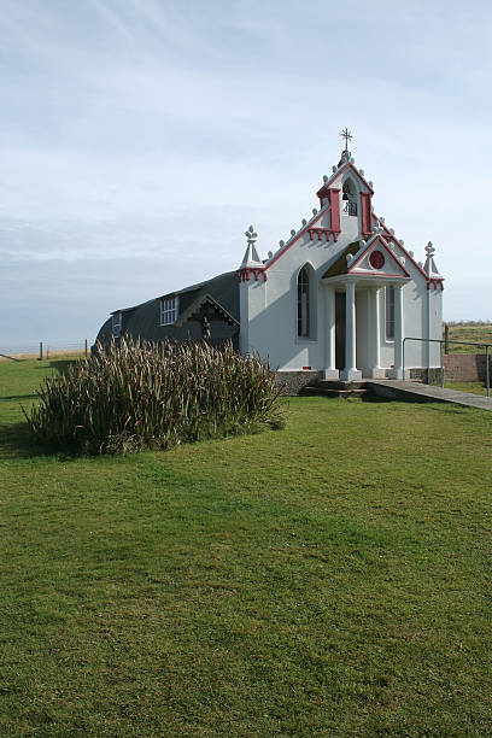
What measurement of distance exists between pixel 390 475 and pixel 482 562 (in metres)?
3.38

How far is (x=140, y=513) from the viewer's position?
302 inches

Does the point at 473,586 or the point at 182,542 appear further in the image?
the point at 182,542

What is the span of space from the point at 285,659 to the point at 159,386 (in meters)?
7.73

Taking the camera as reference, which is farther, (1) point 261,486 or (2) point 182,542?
(1) point 261,486

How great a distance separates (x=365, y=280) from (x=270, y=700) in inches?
691

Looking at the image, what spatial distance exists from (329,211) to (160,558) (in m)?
17.2

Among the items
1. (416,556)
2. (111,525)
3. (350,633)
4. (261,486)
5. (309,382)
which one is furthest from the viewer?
(309,382)

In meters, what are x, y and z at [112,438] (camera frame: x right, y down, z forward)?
(-2.37, 1.23, 11.00)

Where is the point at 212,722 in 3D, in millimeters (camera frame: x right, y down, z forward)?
(-197, 2105, 3678)

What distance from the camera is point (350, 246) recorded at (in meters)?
21.3

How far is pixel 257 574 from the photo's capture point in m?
5.68

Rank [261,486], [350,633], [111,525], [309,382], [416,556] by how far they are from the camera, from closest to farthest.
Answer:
[350,633]
[416,556]
[111,525]
[261,486]
[309,382]

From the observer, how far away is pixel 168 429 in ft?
38.0

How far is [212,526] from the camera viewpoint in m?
7.03

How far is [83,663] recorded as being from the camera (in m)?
4.30

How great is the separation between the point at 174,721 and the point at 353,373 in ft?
56.2

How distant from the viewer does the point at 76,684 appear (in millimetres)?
4066

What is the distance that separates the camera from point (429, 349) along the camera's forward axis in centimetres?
2298

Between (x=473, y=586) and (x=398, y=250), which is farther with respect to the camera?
(x=398, y=250)

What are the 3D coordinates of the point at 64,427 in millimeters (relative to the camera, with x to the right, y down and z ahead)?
(-3396, 1095, 11570)

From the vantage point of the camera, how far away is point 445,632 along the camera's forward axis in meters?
4.62

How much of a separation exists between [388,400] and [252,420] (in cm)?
683
